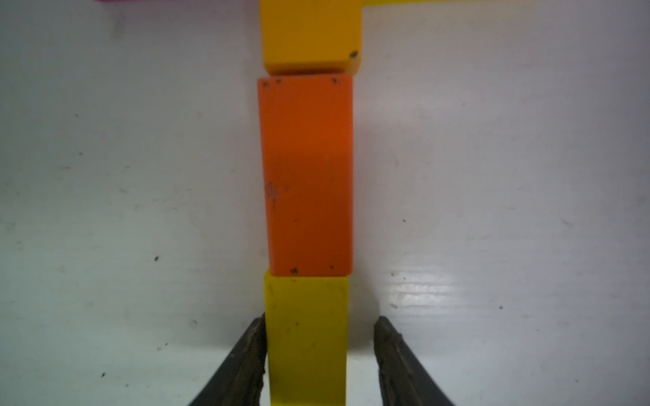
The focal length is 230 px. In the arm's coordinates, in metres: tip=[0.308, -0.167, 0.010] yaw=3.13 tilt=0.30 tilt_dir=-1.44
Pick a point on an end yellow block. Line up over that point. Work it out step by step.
End yellow block: at (307, 337)
Spot straight below the gripper: (321, 329)
Gap right in the image ≈ -0.005 m
Gap up in the image ≈ 0.005 m, after correcting for the viewing angle (in raw pixels, the point is below the landing spot)
Image right, in the arm's axes = (cos(yaw), sin(yaw)) = (cos(3.13), sin(3.13)) = (-1.000, 0.012)
Image up, in the arm's axes = (-sin(yaw), cos(yaw)) = (-0.012, -1.000)
Move = gap right × image right + gap up × image up = -0.005 × (-1.000, 0.012) + 0.005 × (-0.012, -1.000) = (0.005, -0.005) m
Target = tip + move = (0.308, -0.167) + (0.005, -0.005) = (0.313, -0.172) m
Length of the move = √(0.005² + (-0.005)²) = 0.007 m
Already lined up (within 0.02 m)? 0.007 < 0.02, so yes
